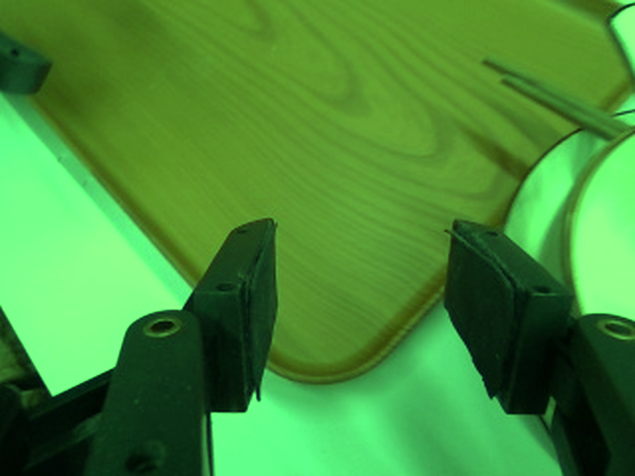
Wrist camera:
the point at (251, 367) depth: 7.8 cm
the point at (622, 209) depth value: 11.6 cm
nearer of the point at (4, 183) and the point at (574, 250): The point at (574, 250)
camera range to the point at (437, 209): 19.2 cm
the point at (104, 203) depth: 20.3 cm
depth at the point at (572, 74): 22.3 cm
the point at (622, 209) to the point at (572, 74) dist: 14.2 cm
